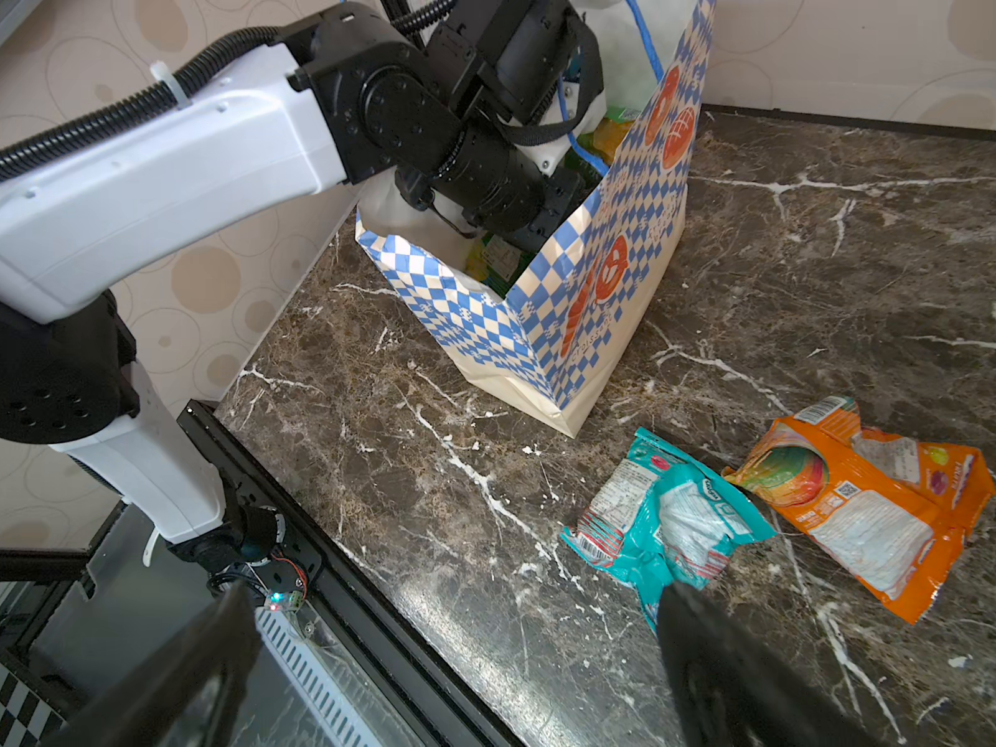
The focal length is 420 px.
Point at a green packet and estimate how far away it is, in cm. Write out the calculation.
Pixel: (665, 522)
Edges: (612, 576), (715, 473)
Apparent size = sqrt((715 - 612)^2 + (576 - 473)^2) = 146 px
Physical size ≈ 12.7 cm
Depth = focal length * physical size / apparent size = 420 * 12.7 / 146 = 36.5 cm
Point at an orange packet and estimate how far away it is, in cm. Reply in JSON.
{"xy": [884, 496], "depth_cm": 30.8}
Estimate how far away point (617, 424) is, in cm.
45.1
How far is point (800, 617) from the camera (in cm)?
34.2
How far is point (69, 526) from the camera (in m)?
0.662
